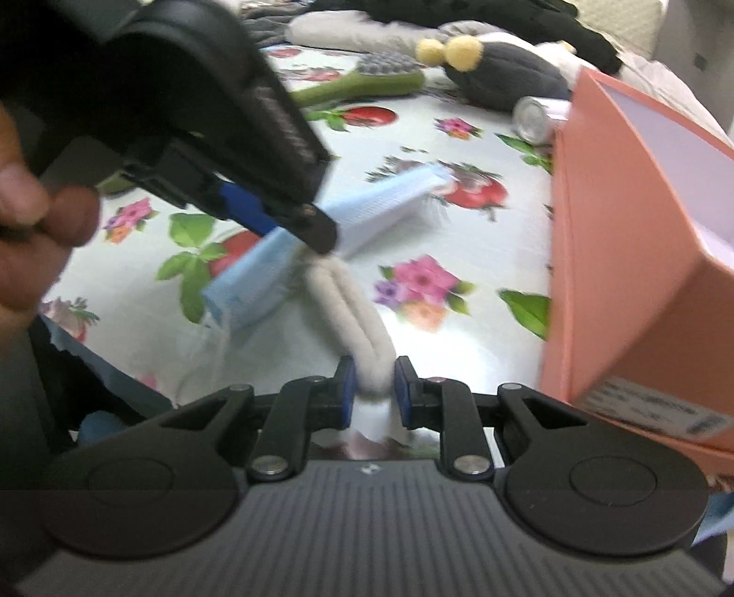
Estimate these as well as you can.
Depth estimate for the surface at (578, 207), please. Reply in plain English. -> The surface at (578, 207) sits 0.200 meters from the camera.
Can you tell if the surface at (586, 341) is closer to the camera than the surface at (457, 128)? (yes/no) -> Yes.
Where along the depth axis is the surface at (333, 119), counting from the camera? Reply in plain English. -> In camera coordinates, the surface at (333, 119) has a depth of 0.370 meters.
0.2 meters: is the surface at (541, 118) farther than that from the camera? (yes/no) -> Yes.
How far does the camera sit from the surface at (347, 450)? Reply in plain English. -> The distance from the camera to the surface at (347, 450) is 0.149 meters.
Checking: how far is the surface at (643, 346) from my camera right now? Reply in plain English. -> From where the picture was taken, the surface at (643, 346) is about 0.088 meters away.
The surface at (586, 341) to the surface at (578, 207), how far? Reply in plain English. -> Going straight from the surface at (586, 341) to the surface at (578, 207) covers 0.116 meters.
